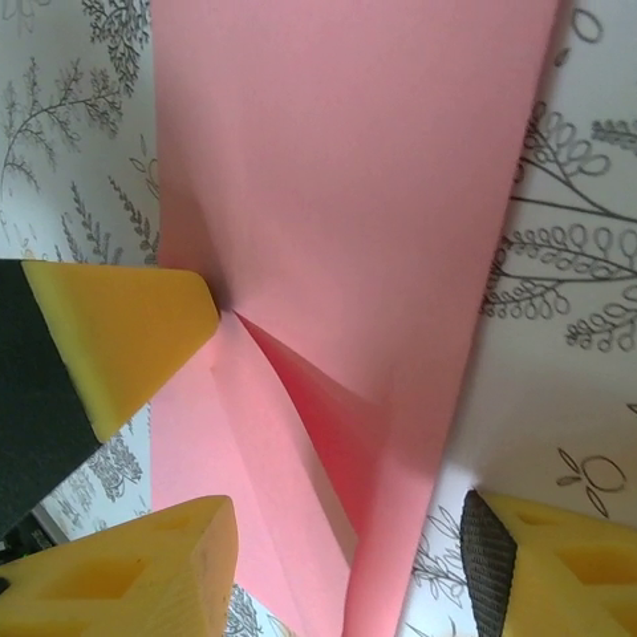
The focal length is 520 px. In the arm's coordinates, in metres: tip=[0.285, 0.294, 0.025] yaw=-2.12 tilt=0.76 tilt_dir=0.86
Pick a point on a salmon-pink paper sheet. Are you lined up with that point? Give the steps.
Salmon-pink paper sheet: at (339, 136)
Going straight down, the gripper lands at: (401, 480)
Offset right in the image ≈ -0.013 m
Offset up in the image ≈ 0.066 m
Image right, in the arm's axes = (cos(yaw), sin(yaw)) = (cos(-2.12), sin(-2.12)) = (-0.522, -0.853)
Image up, in the arm's axes = (-sin(yaw), cos(yaw)) = (0.853, -0.522)
Move = offset right · image right + offset up · image up = -0.013 · (-0.522, -0.853) + 0.066 · (0.853, -0.522) = (0.063, -0.023) m
New position = tip + move = (0.285, 0.294) + (0.063, -0.023) = (0.348, 0.271) m
Distance to move = √(0.063² + (-0.023)²) = 0.067 m
Lined up (within 0.02 m)? 0.067 ≥ 0.02, so no
